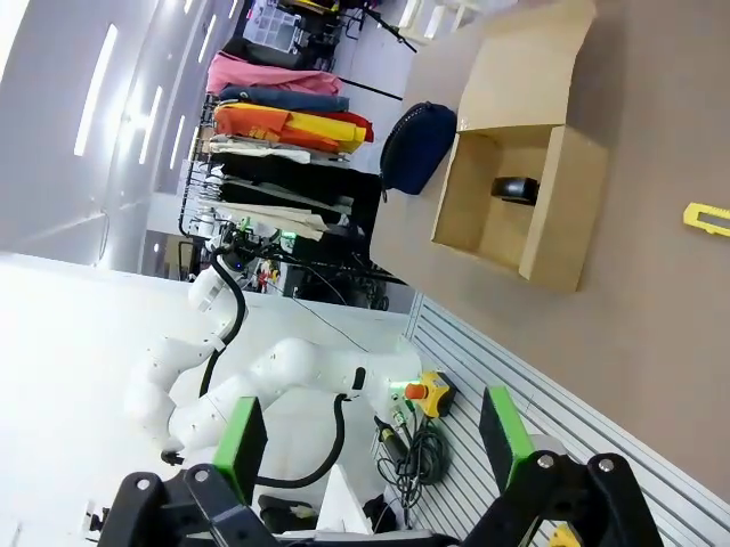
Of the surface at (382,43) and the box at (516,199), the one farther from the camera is the surface at (382,43).
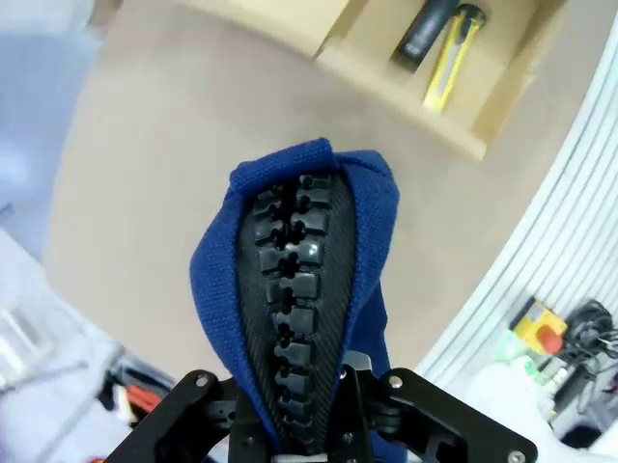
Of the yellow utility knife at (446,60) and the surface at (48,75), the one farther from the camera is the surface at (48,75).
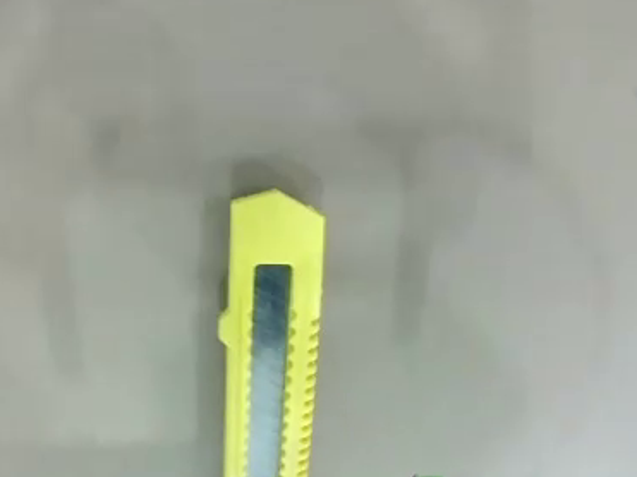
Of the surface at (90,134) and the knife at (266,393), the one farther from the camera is the knife at (266,393).
